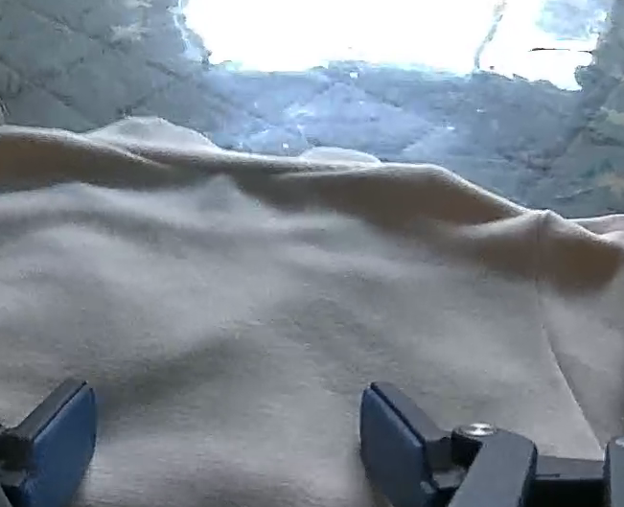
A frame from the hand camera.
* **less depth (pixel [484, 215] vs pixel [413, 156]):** Pixel [484, 215]
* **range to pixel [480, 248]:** 21 cm
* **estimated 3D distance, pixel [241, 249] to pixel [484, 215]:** 8 cm
